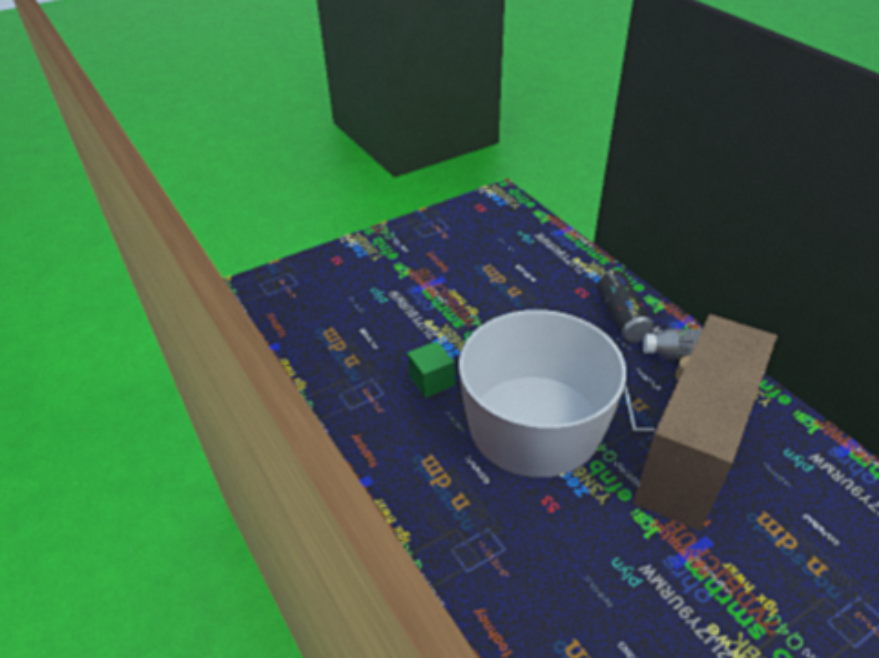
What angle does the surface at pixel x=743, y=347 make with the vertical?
90 deg
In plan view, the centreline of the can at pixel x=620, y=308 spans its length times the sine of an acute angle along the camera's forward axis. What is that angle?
80 deg
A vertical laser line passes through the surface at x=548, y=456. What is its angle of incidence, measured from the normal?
82 deg
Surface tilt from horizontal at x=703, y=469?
90 deg
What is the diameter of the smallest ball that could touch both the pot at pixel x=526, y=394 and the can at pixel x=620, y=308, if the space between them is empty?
126 millimeters
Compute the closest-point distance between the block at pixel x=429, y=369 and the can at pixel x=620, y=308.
285 millimeters
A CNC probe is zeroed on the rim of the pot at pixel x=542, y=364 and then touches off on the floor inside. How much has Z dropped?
121 millimeters
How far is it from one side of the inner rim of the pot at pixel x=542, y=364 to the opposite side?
214 millimeters
